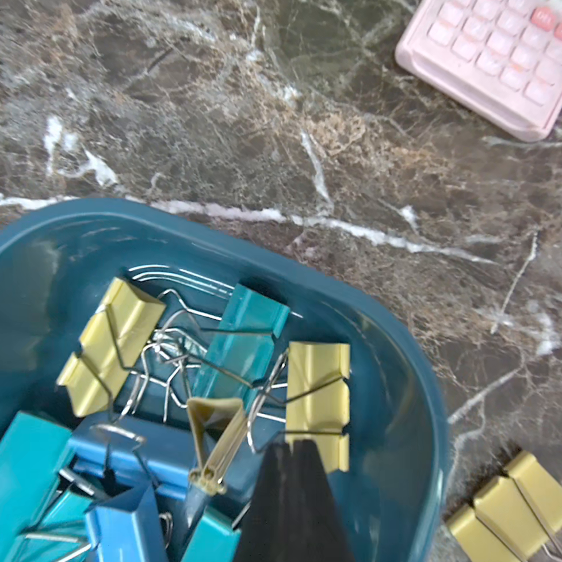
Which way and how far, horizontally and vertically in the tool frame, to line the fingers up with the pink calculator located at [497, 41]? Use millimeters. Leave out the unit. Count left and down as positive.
[-98, -87]
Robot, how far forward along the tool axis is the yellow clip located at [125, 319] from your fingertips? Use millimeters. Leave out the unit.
73
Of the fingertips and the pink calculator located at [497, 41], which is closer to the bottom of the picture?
the fingertips
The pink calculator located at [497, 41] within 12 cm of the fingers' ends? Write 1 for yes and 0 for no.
0
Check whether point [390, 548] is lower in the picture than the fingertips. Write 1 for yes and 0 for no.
1
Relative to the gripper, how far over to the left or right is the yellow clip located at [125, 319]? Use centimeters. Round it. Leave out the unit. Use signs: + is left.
7
